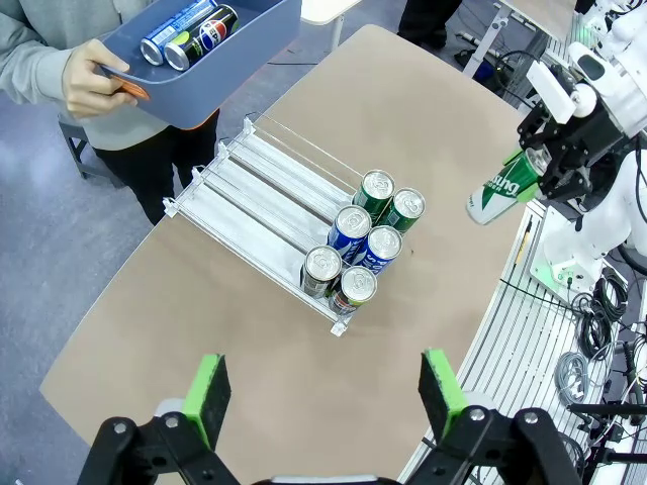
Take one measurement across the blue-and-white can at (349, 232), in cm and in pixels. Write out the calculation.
True span: about 4.8 cm
Endpoints: (334, 223), (363, 240)
Apparent span = sqrt((363 - 334)^2 + (240 - 223)^2) = 34 px
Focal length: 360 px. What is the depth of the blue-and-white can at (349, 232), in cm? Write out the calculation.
Depth = focal length * true span / apparent span = 360 * 4.8 / 34 = 50.8 cm
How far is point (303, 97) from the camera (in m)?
0.762
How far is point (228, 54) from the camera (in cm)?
41.0
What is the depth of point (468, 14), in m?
2.586
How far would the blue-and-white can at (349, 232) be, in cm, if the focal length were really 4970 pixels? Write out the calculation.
Depth = focal length * true span / apparent span = 4970 * 4.8 / 34 = 701.6 cm
